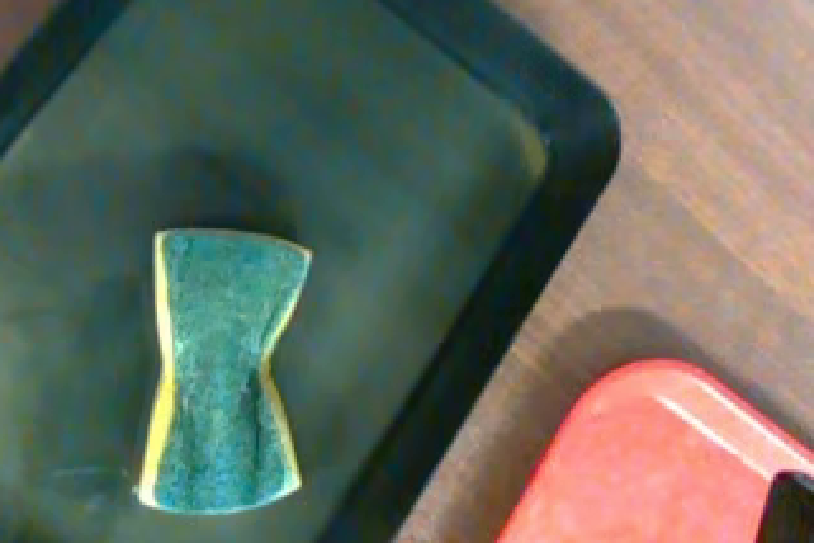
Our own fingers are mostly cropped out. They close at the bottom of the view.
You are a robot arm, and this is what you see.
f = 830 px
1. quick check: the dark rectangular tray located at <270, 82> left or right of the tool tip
Left
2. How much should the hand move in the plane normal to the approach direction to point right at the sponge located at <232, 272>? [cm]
Left: 4.2 cm and down: 6.0 cm
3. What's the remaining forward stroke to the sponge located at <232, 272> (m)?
0.169 m
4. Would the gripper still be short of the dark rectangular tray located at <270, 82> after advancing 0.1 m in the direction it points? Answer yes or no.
Yes
